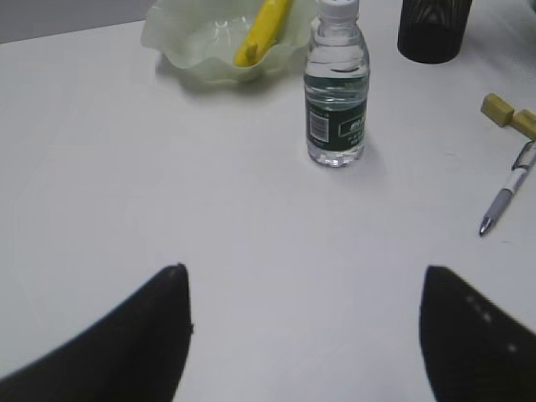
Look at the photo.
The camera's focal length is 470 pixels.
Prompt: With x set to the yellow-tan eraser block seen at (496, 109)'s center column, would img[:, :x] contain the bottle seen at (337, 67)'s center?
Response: yes

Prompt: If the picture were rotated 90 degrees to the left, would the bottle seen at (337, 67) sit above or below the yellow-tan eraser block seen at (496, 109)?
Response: below

